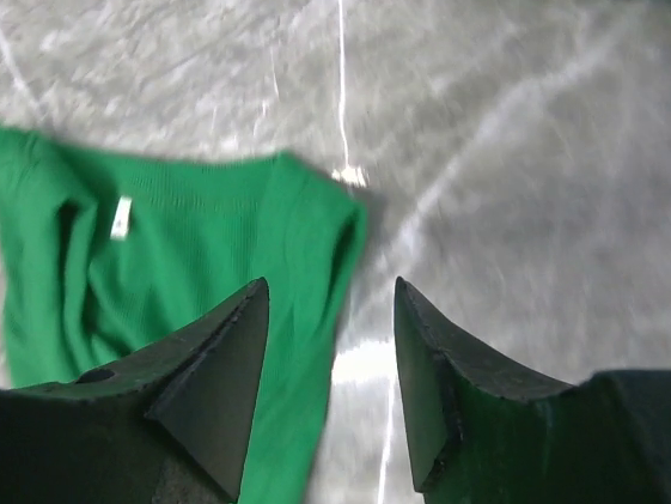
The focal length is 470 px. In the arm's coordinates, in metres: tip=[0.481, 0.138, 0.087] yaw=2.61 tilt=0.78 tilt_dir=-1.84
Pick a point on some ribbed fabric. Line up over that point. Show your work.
Ribbed fabric: at (92, 296)
Where the gripper would land: (375, 255)
Gap right in the picture ≈ -0.152 m
Gap up in the picture ≈ -0.027 m
Picture right, in the arm's axes = (cos(yaw), sin(yaw)) = (cos(2.61), sin(2.61)) = (-0.862, 0.507)
Picture up, in the arm's axes = (-sin(yaw), cos(yaw)) = (-0.507, -0.862)
Move = gap right · picture right + gap up · picture up = -0.152 · (-0.862, 0.507) + (-0.027) · (-0.507, -0.862) = (0.145, -0.054) m
Goal = tip + move = (0.481, 0.138) + (0.145, -0.054) = (0.626, 0.084) m
Length of the move = √(0.145² + (-0.054)²) = 0.155 m
Lined up before the move (within 0.02 m)? 0.155 ≥ 0.02, so no
